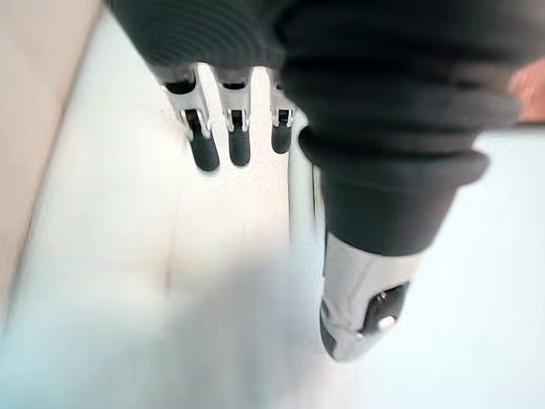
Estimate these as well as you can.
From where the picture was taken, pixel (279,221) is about seventeen inches away.
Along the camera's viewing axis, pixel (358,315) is four inches out.
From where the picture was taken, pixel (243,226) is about sixteen inches away.
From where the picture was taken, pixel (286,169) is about eighteen inches away.
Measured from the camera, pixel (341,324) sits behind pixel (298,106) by two inches.
